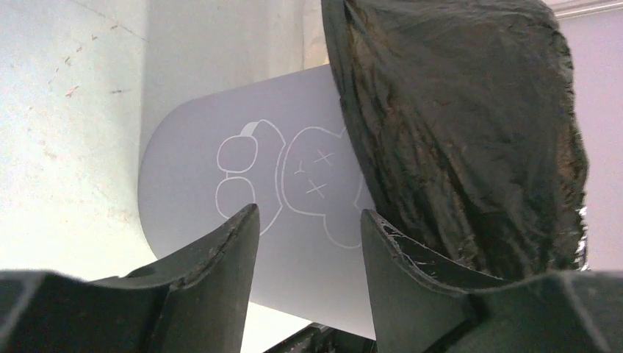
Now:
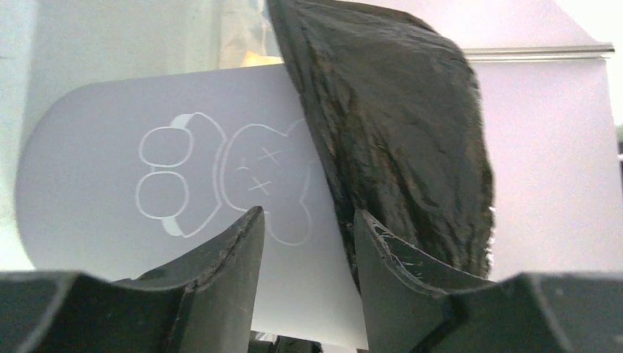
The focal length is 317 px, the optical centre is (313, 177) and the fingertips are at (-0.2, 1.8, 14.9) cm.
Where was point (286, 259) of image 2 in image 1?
[342, 261]
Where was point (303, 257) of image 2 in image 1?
[358, 258]
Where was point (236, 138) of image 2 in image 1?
[294, 142]
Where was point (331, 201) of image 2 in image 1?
[373, 203]
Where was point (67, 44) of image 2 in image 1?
[168, 71]
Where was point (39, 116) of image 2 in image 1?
[150, 134]
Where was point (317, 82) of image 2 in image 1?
[356, 81]
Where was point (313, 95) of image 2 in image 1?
[352, 96]
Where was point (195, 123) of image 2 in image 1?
[260, 130]
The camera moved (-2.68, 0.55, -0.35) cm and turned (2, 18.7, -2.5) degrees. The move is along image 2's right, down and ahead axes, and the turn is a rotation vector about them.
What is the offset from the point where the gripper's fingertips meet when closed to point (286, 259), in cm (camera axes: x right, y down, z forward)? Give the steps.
Match in image 1: (342, 261)
Lens distortion: small
Corrected for the turn = (342, 261) rotated by (-2, -18.7, 2.5) degrees = (233, 274)
Disparity in x = 233 - 286 = -53 px
Pixels from centre = 233 - 313 = -80 px
Depth = (focal length * move right - pixels from centre * move ahead) / disparity = (317 * (-2.68) - (-80) * (-0.35)) / (-53) = (-849.56 - 28) / (-53) = -877.56 / (-53) = 16.6 cm
Right of the camera = (x - centre x) * depth / focal length = (286 - 313) * 16.6 / 317 = -1.4 cm
Down from the camera = (y - centre y) * depth / focal length = (259 - 177) * 16.6 / 317 = 4.3 cm
From the fingertips = (right, down, depth) - fingertips = (-1.4, 4.3, 16.6) - (-0.2, 1.8, 14.9) = (-1.2, 2.5, 1.7) cm
Between the fingers? no
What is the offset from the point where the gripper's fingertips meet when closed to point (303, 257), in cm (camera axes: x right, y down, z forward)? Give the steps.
Match in image 1: (358, 258)
Lens distortion: small
Corrected for the turn = (358, 258) rotated by (-2, -18.7, 2.5) degrees = (250, 270)
Disparity in x = 250 - 303 = -53 px
Pixels from centre = 250 - 313 = -63 px
Depth = (focal length * move right - pixels from centre * move ahead) / disparity = (317 * (-2.68) - (-63) * (-0.35)) / (-53) = (-849.56 - 22.05) / (-53) = -871.61 / (-53) = 16.4 cm
Right of the camera = (x - centre x) * depth / focal length = (303 - 313) * 16.4 / 317 = -0.5 cm
Down from the camera = (y - centre y) * depth / focal length = (257 - 177) * 16.4 / 317 = 4.1 cm
From the fingertips = (right, down, depth) - fingertips = (-0.5, 4.1, 16.4) - (-0.2, 1.8, 14.9) = (-0.3, 2.3, 1.5) cm
Between the fingers? no
